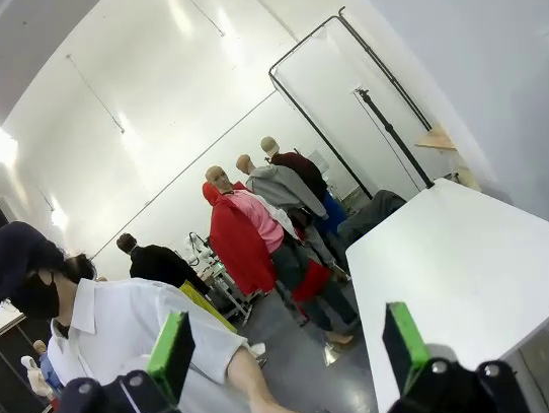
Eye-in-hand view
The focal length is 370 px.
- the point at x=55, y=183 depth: 5.33 meters.
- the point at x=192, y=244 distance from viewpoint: 5.08 meters.
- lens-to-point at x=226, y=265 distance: 2.40 meters.
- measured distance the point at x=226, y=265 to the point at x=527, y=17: 2.19 meters.
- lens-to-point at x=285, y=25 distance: 4.57 meters.
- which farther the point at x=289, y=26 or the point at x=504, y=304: The point at x=289, y=26.
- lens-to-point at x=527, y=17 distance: 1.04 meters.
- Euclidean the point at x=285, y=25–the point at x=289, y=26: 0.06 meters.
